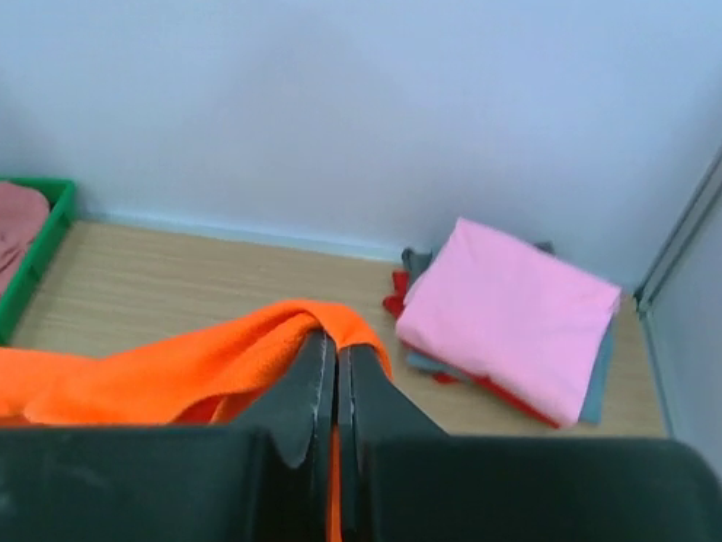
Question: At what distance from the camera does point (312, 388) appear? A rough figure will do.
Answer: Approximately 10cm.

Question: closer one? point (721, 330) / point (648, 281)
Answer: Closer: point (721, 330)

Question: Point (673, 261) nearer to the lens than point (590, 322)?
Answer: no

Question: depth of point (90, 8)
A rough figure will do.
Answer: Estimated at 73cm.

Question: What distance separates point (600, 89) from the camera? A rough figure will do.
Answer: Roughly 71cm from the viewpoint.

